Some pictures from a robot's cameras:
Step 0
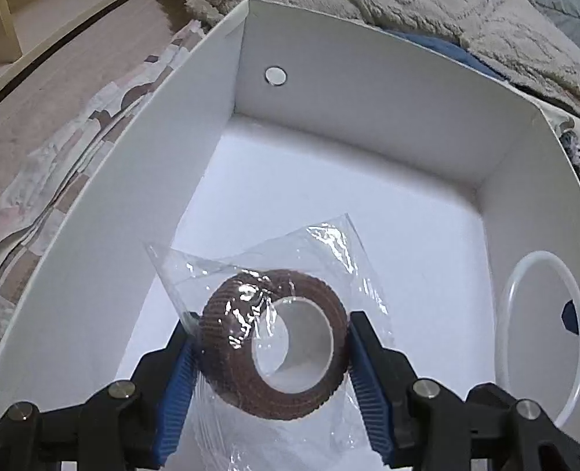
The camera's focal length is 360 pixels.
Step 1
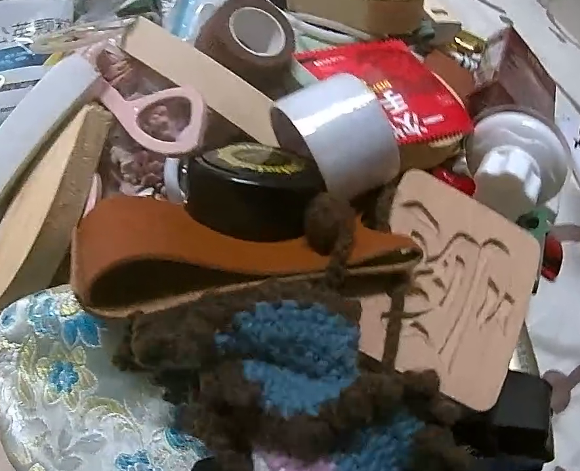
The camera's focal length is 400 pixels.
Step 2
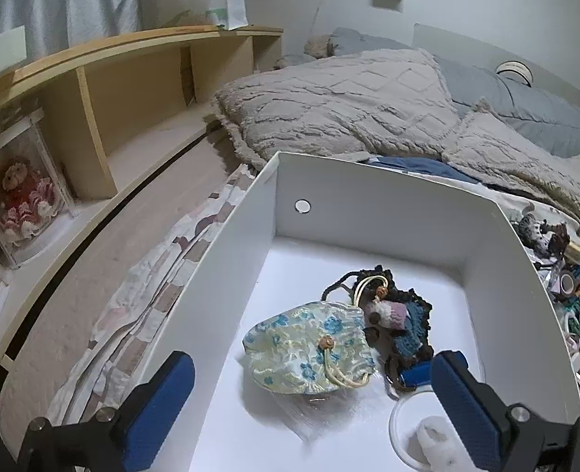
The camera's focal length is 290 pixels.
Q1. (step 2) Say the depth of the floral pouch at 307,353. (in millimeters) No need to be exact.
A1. The floral pouch at 307,353 sits 191 millimetres from the camera.

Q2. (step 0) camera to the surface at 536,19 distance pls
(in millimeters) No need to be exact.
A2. The surface at 536,19 is at a depth of 492 millimetres.

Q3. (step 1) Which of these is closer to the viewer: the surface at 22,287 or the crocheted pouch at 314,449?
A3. In the comparison between the surface at 22,287 and the crocheted pouch at 314,449, the closer to the camera is the crocheted pouch at 314,449.

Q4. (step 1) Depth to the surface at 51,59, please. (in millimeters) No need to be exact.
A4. The z-distance from the camera to the surface at 51,59 is 148 millimetres.

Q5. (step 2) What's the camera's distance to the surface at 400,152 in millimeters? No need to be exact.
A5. The range from the camera to the surface at 400,152 is 589 millimetres.

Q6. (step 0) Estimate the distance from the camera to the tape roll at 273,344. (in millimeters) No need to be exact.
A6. Measured from the camera, the tape roll at 273,344 is 105 millimetres away.

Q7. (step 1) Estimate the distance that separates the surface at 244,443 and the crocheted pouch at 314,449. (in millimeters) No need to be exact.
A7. The distance separating the surface at 244,443 and the crocheted pouch at 314,449 is roughly 18 millimetres.

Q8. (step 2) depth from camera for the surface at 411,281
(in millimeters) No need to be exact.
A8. The distance between the camera and the surface at 411,281 comes out to 302 millimetres.

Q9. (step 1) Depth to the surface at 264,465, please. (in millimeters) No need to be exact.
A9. In camera coordinates, the surface at 264,465 has a depth of 85 millimetres.

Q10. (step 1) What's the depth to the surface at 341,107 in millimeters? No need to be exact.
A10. Looking through the camera, the surface at 341,107 is about 123 millimetres away.

